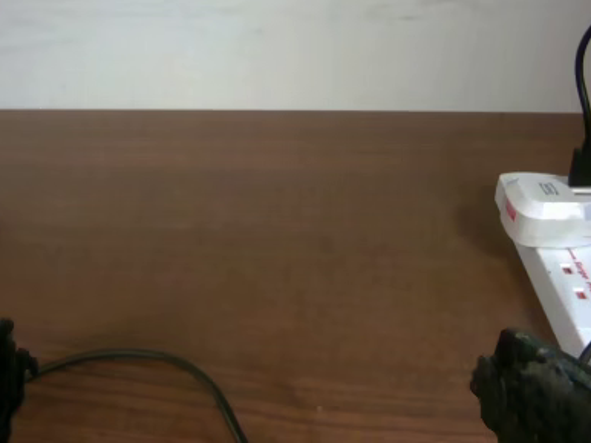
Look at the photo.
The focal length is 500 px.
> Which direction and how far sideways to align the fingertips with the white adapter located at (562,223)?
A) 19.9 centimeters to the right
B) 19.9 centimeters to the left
A
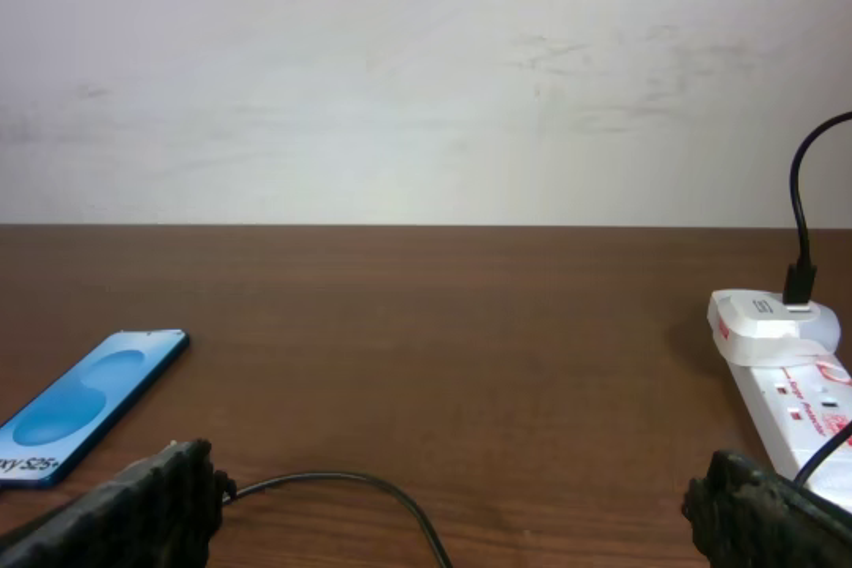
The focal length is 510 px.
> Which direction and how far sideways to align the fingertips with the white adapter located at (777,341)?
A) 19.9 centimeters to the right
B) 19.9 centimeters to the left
A
